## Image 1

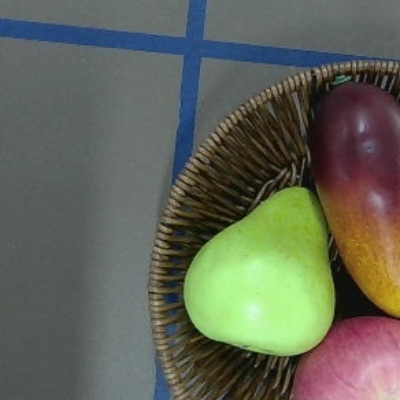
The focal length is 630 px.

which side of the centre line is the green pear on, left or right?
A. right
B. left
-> A
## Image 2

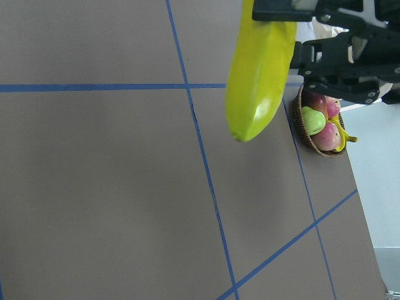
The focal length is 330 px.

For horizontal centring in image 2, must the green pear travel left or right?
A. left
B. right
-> A
